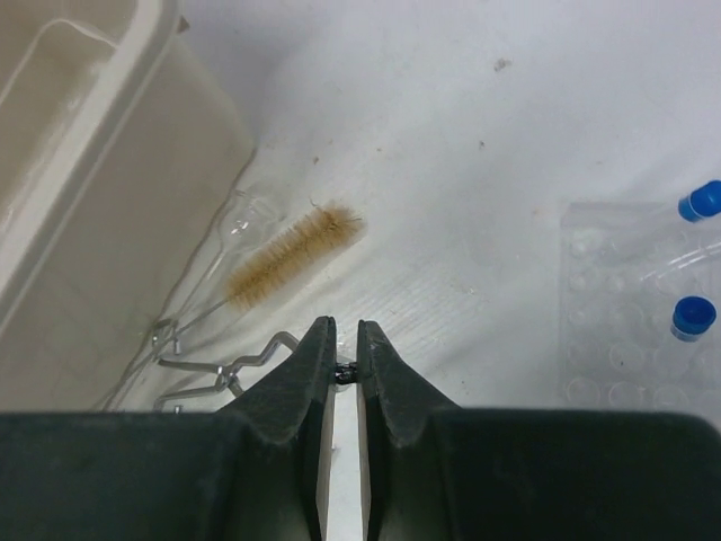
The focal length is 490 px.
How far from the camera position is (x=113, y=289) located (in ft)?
0.858

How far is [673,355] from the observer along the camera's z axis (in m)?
0.257

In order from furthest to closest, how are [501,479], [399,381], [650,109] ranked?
[650,109] > [399,381] > [501,479]

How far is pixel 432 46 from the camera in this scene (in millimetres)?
316

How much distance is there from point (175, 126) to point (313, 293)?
0.126 m

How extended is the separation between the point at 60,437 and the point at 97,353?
0.936 feet

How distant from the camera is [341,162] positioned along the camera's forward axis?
318 millimetres

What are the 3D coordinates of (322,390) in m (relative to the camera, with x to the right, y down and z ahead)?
(-0.008, 0.024, 0.099)

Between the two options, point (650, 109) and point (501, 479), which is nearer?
point (501, 479)

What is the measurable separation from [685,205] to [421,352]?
5.94 inches

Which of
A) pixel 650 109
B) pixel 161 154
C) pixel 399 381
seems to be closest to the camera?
pixel 399 381

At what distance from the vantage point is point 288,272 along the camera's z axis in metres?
0.315

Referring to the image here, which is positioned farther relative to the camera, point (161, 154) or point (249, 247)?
point (249, 247)

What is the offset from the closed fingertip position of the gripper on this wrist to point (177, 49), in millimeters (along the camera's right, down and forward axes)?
(-78, -117, 68)

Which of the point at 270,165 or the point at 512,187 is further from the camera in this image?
the point at 270,165

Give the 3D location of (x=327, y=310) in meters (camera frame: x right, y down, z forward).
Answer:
(-0.021, 0.025, 0.305)

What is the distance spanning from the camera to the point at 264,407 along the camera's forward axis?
0.264ft

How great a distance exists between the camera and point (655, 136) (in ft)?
0.905

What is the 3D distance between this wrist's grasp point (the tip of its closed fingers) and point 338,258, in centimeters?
16.1

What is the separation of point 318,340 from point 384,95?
237mm

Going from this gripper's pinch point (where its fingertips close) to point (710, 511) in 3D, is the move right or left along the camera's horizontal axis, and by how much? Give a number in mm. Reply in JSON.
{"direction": "right", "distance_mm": 26}

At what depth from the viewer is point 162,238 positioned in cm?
28.1

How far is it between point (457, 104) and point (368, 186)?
7.5 cm

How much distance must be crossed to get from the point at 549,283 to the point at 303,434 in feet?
0.784

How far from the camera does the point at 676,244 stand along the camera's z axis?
0.265 m

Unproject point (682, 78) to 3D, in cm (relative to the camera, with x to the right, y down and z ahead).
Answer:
(18.3, -10.9, 27.7)

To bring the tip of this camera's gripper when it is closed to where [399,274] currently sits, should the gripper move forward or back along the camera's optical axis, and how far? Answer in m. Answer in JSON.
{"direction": "forward", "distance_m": 0.149}
